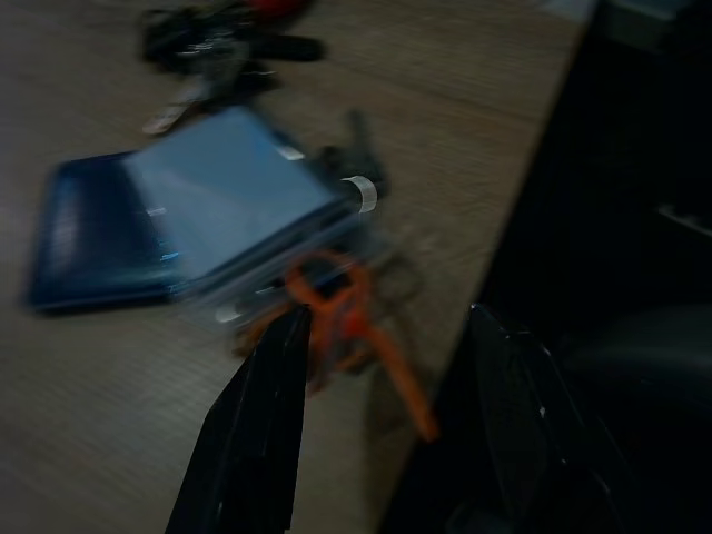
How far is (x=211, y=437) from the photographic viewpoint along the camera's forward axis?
6.9 cm

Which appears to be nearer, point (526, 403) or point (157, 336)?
point (526, 403)

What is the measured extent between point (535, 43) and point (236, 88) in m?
0.143

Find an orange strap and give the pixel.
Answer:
[334,312]

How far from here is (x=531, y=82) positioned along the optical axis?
0.202 m

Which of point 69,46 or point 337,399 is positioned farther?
point 69,46

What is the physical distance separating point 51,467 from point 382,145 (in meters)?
0.162

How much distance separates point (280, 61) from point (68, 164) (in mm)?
106

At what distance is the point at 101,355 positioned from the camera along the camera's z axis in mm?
152

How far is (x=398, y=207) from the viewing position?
172 millimetres

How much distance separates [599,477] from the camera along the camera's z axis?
6.4 cm

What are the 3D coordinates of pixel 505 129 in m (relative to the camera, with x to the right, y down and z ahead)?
(0.064, -0.059, 0.190)

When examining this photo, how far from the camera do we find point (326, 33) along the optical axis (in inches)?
8.81

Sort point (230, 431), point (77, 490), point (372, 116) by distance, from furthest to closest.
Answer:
point (372, 116) > point (77, 490) > point (230, 431)

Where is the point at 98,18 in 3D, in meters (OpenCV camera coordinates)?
(-0.137, -0.134, 0.239)

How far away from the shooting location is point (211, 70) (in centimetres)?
20.8

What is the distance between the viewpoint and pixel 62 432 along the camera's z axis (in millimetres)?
143

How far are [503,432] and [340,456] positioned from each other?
61mm
